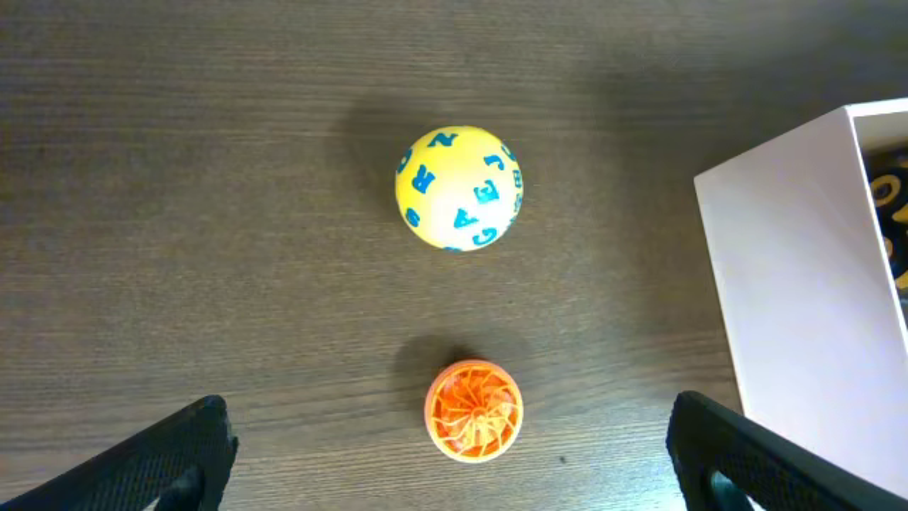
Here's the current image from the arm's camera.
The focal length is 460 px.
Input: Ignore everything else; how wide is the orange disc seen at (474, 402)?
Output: 0.051m
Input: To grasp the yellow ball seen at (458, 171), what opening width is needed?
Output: 0.063m
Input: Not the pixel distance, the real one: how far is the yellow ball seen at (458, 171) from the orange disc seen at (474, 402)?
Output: 0.117m
